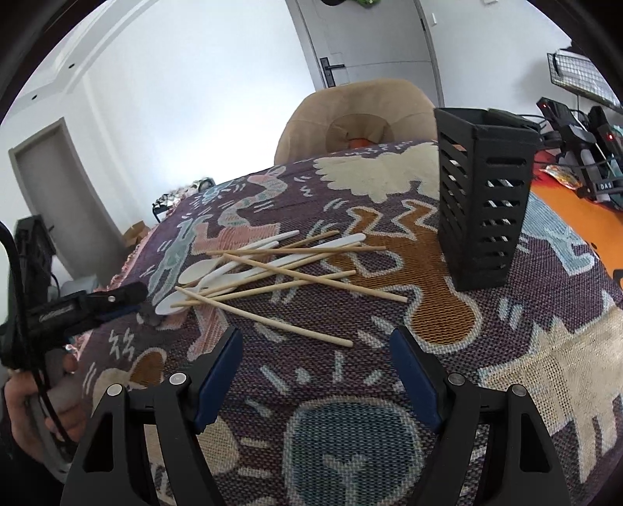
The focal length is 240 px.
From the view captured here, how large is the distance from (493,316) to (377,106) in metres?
0.653

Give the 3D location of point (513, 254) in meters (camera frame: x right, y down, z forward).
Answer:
(0.140, -0.010, 0.128)

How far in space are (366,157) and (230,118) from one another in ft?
5.037

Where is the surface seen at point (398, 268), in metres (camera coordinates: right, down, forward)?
(0.069, 0.000, 0.194)

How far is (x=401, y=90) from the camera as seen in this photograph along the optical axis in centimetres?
49.9

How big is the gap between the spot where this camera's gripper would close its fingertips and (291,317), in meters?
0.061

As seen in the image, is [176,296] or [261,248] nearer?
[176,296]

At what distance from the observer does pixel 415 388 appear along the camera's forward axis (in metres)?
0.079

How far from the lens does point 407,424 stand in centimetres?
10.4

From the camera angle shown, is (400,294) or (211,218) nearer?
(400,294)

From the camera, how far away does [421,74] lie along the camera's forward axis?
1107 millimetres

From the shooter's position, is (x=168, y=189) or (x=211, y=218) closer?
(x=211, y=218)

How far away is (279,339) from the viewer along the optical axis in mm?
174

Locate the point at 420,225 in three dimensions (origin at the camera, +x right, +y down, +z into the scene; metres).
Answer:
(0.107, -0.043, 0.227)

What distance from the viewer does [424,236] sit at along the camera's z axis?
8.43 inches

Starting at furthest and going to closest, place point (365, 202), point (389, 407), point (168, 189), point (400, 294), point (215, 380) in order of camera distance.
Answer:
point (168, 189) → point (365, 202) → point (400, 294) → point (389, 407) → point (215, 380)

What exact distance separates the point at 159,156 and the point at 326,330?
224.2 centimetres

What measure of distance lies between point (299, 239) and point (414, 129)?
0.488 metres

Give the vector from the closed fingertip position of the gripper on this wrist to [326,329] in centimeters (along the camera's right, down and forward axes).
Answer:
(0.6, 0.8, 4.1)

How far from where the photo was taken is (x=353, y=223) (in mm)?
258

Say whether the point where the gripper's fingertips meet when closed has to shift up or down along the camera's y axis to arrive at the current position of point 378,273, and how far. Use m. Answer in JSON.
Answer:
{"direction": "up", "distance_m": 0.032}

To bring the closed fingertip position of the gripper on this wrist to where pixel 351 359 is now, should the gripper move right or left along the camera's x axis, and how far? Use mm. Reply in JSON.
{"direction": "right", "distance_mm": 22}

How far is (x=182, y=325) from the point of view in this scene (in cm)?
21.0

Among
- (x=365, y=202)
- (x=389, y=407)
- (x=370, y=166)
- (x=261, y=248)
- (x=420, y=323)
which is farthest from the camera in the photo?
(x=370, y=166)

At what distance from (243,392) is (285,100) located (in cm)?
173.3

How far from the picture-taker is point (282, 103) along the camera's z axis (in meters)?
1.364

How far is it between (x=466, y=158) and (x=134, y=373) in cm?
32.5
